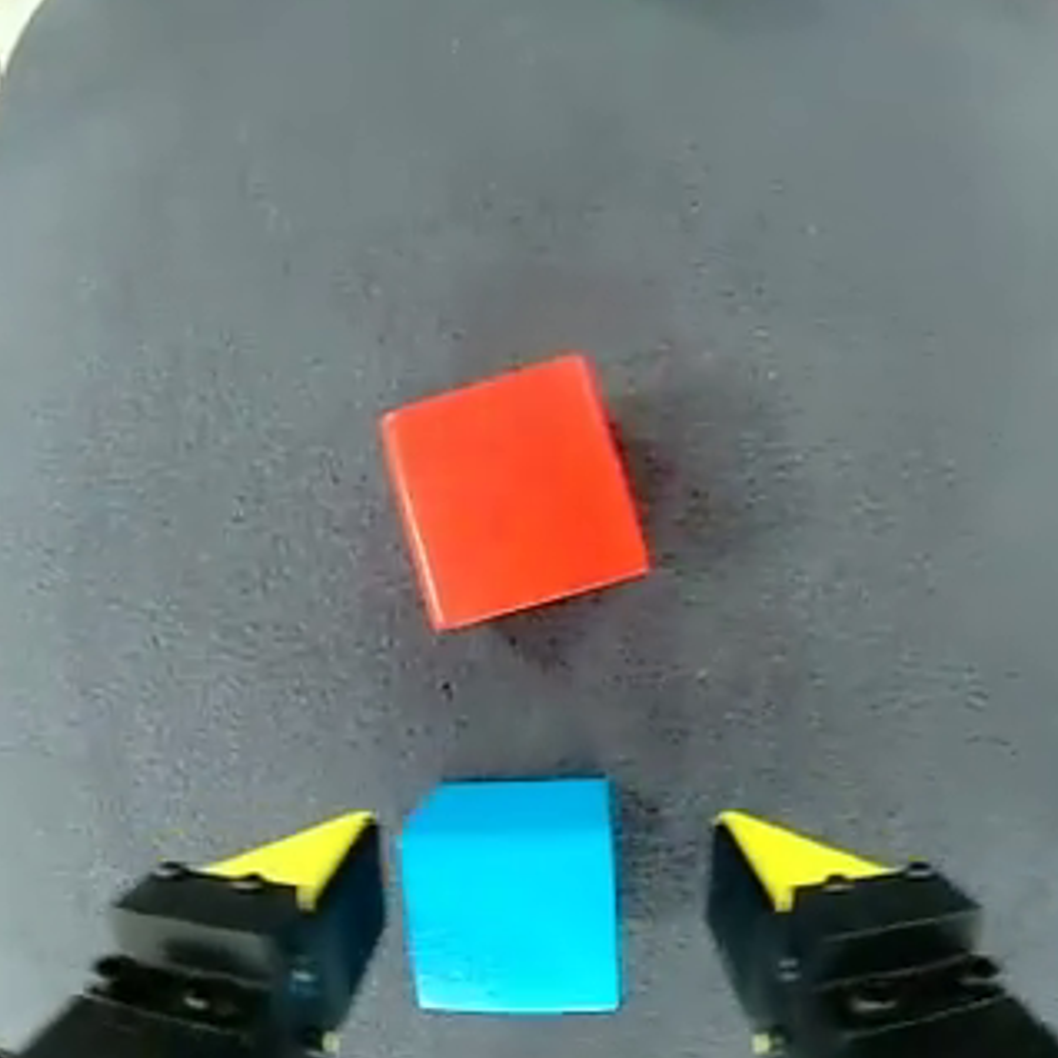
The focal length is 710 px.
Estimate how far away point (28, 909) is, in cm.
12.1
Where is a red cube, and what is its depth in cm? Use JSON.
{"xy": [517, 490], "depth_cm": 8.6}
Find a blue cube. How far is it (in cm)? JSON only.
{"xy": [510, 896], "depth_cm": 8.4}
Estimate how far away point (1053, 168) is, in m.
0.113
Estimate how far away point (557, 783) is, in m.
0.112
